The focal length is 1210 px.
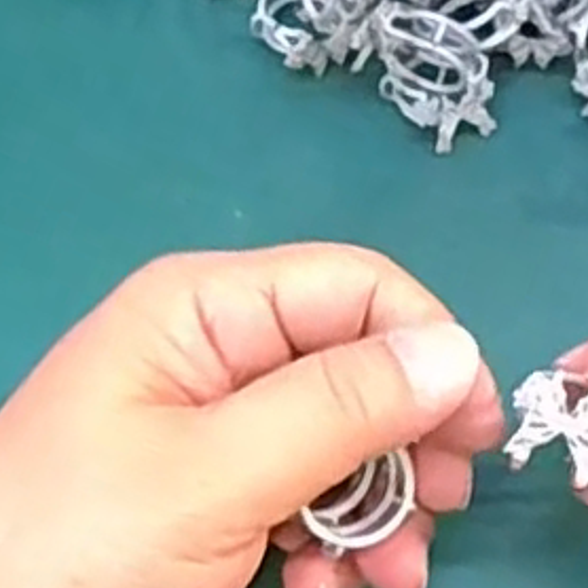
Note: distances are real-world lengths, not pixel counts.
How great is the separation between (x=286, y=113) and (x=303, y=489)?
0.145 meters

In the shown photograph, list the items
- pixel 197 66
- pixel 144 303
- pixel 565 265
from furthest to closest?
pixel 197 66 > pixel 565 265 > pixel 144 303

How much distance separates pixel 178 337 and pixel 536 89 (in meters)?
0.141

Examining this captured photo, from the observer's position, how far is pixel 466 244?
12.28 inches

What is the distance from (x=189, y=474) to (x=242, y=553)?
1.8 centimetres

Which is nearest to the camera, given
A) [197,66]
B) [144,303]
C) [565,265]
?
[144,303]

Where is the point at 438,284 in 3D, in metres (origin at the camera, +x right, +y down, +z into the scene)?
(0.037, -0.002, 0.312)

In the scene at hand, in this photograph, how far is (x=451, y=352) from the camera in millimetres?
216

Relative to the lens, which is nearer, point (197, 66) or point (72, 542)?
point (72, 542)

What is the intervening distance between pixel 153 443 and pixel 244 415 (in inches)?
0.61

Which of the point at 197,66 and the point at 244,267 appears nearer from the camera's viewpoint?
the point at 244,267

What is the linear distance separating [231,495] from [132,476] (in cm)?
1.7

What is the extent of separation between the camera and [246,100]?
1.092 ft

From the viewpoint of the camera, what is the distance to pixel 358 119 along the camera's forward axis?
0.324 meters

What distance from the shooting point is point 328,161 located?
0.322 m

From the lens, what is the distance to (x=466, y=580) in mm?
270

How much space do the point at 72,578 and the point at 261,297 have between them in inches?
2.34

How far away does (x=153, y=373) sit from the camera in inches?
8.57

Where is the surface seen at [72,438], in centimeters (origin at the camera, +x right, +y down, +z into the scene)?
(-3.7, 2.4, 21.2)

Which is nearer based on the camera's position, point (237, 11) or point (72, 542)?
point (72, 542)

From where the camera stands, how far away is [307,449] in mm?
206

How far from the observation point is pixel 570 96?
313mm

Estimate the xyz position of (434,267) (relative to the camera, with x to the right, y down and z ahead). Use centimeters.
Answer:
(3.6, -0.7, 31.2)
